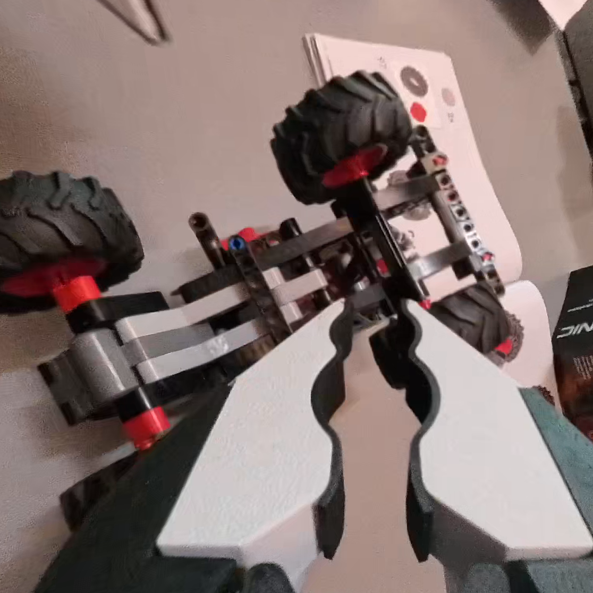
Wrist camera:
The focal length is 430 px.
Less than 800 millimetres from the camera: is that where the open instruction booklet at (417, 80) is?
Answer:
Yes.
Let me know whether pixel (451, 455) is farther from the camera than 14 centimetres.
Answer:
No.
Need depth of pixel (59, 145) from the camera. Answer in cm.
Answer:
24.7 centimetres.
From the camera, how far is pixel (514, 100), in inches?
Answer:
14.8 inches, roughly.
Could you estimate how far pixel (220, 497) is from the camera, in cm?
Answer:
7.0 centimetres, roughly.
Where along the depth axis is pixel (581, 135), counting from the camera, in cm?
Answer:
Around 40.0 centimetres.
